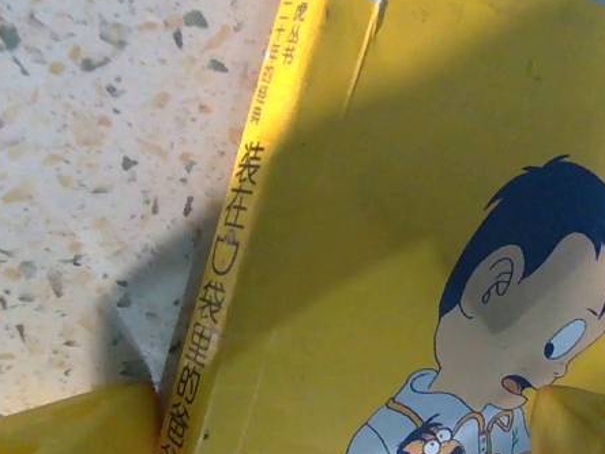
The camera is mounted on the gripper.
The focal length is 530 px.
Q: distance camera the spot at pixel (380,21)
Tell me briefly.
A: Depth: 71 millimetres.
Q: What's the camera-distance offset of the spot at pixel (541,342) beyond the spot at pixel (245,291)? Tell me briefly.
A: It's 28 millimetres farther away.
Q: Depth of the spot at pixel (577,434) from the viewer? Tell me briefly.
A: The camera is 74 millimetres from the spot at pixel (577,434).
Q: i need the depth for the spot at pixel (127,228)
Tell me briefly.
A: Maybe 85 millimetres.
Q: please estimate depth for the spot at pixel (131,355)
Tell me briefly.
A: Maybe 92 millimetres.
Q: What's the distance to the spot at pixel (553,132) from the camera position? Tell me briefly.
A: Depth: 89 millimetres.
Q: What is the Euclidean distance between the spot at pixel (577,434) and the spot at pixel (245,291)? Tell me briefly.
A: Estimated: 52 millimetres.
